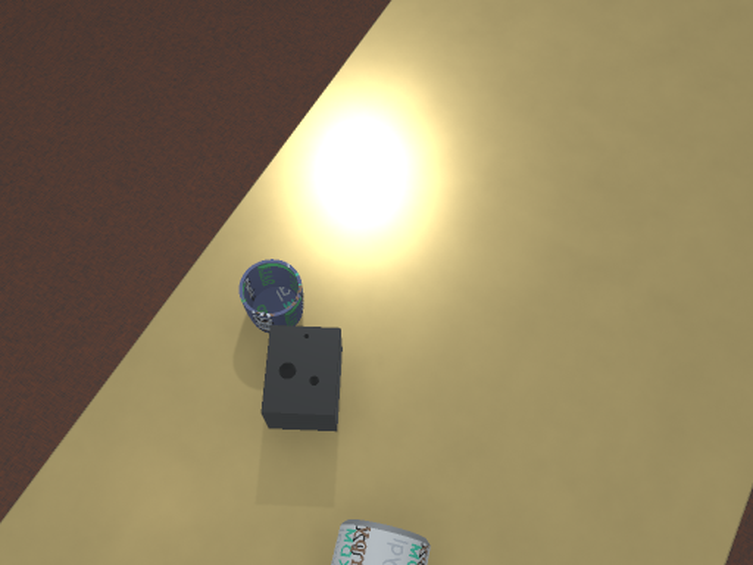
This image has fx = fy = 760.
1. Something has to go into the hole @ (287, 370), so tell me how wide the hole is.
1.5 centimetres.
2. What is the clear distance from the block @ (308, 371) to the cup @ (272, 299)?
0.9 centimetres.
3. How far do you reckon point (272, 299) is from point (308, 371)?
11.2 centimetres.
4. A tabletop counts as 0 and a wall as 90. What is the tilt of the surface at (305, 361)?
0°.
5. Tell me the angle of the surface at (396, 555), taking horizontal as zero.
18°.
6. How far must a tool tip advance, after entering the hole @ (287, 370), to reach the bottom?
1.7 centimetres.
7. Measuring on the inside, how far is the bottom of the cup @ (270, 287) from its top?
4.9 centimetres.
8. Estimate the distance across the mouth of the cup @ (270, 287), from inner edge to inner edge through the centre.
5.1 centimetres.
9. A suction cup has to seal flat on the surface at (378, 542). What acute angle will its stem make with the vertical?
6°.
